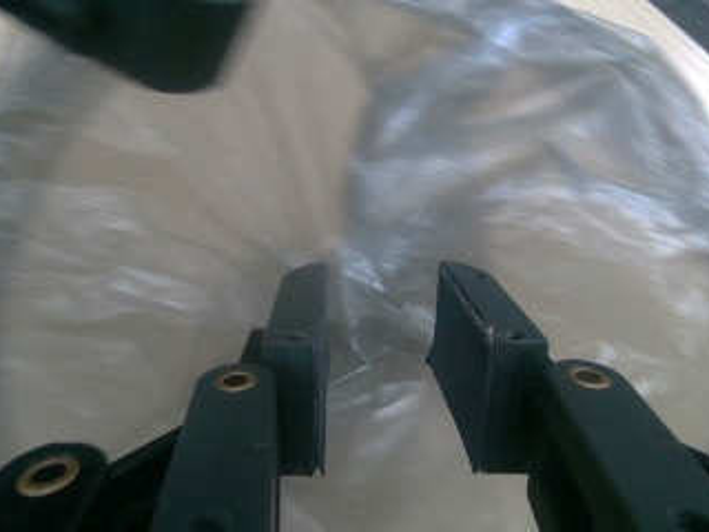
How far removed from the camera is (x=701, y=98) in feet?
1.06

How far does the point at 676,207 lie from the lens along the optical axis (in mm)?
289

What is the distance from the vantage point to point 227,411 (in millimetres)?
60

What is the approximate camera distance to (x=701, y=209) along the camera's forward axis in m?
0.29

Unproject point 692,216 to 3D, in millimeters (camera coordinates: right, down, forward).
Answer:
(199, -29, 288)

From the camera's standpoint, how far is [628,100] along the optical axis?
0.31 metres

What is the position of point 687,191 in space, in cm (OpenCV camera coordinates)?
(20.1, -4.5, 29.5)

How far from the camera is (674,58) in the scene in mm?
334

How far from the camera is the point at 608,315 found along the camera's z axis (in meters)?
0.23

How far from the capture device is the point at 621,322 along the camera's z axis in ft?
0.78

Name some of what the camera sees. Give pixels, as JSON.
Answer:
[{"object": "plastic bag", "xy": [559, 200]}]
